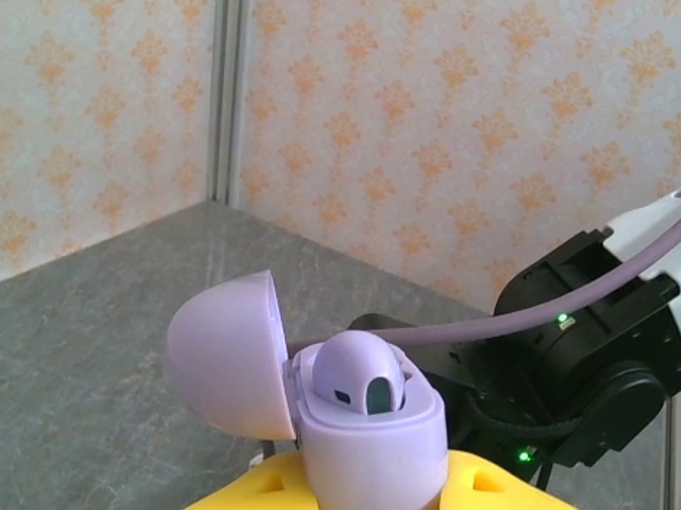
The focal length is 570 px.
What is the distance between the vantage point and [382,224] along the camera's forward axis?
0.845m

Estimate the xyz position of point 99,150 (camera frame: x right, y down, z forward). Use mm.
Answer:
(-304, -131, 738)

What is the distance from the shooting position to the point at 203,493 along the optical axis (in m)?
0.441

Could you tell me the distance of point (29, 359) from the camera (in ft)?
1.780

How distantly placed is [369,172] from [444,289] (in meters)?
0.203

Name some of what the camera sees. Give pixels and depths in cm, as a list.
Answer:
- open charging case [365,468]: 6.8 cm

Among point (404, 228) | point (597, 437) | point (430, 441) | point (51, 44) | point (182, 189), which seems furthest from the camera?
point (182, 189)

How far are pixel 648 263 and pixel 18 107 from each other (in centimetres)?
63.6

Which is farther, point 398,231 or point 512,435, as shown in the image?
point 398,231

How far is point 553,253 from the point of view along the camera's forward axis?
27.7cm

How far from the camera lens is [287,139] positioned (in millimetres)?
877

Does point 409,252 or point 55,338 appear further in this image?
point 409,252

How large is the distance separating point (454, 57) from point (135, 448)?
0.569 m

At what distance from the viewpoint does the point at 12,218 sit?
663 millimetres

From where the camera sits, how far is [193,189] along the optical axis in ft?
3.029

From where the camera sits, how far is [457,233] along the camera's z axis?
0.791 meters

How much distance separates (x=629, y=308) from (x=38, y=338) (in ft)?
1.786

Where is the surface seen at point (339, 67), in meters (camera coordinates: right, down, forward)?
(-0.001, -0.258, 0.794)
